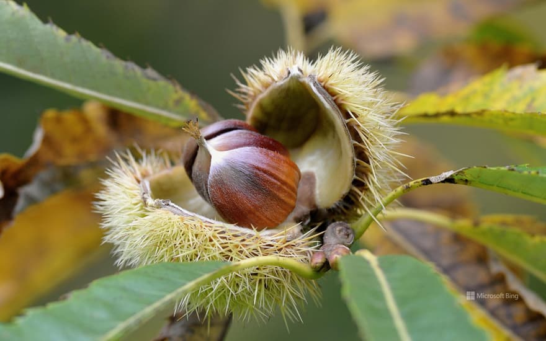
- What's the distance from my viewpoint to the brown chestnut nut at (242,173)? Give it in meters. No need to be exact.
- The camera is 0.19 m from the brown chestnut nut at (242,173).
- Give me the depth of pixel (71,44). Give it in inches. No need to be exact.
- Roughly 9 in.
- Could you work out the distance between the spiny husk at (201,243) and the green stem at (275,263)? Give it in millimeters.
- It comes to 19 mm.
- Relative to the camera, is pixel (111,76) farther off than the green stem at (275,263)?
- yes
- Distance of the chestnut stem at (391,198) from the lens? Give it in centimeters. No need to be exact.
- Close to 19 cm.
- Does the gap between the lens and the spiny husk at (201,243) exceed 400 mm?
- no
